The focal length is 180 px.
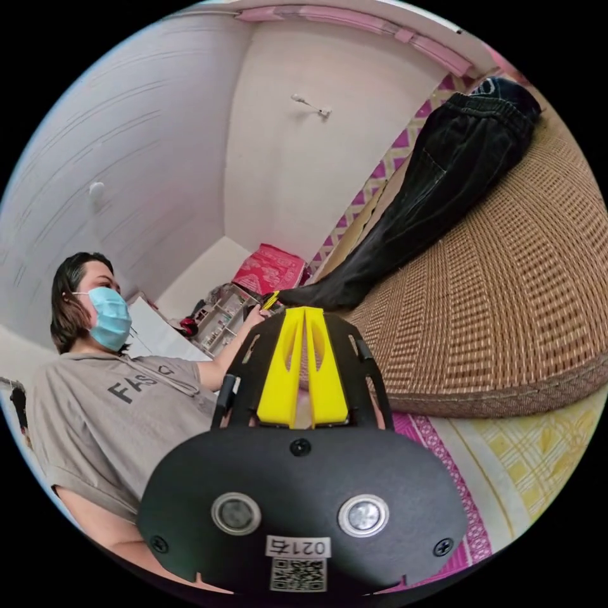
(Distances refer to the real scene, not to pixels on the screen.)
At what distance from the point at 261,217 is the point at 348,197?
6.081 feet

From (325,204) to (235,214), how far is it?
2173 millimetres

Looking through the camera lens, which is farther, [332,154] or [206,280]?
[206,280]

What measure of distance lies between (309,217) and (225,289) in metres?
2.303

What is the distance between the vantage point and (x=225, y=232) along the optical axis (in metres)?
4.148

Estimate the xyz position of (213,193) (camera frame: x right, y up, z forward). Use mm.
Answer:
(-1869, 2324, 2887)

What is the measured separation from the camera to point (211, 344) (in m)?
3.393

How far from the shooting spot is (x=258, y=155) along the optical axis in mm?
2183

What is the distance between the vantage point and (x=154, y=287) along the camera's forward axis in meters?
3.124

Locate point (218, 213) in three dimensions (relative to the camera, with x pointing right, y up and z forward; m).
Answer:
(-1.996, 2.183, 3.456)

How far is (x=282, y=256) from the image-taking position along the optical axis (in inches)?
150.55

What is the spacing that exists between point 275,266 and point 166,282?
2.604 m

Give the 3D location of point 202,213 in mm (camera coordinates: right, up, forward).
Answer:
(-2145, 1989, 3071)

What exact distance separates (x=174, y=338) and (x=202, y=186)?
2.801 metres

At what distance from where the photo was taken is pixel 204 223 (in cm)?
332.7

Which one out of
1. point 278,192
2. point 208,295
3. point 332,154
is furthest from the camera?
point 208,295

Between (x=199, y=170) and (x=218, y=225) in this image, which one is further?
(x=218, y=225)

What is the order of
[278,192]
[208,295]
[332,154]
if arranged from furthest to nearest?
[208,295] > [278,192] > [332,154]

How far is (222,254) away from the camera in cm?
413.9

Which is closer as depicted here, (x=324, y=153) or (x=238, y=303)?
(x=324, y=153)

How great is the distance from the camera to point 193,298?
3623mm

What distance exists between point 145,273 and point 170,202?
4.801 feet

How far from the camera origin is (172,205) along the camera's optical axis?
2.286 m
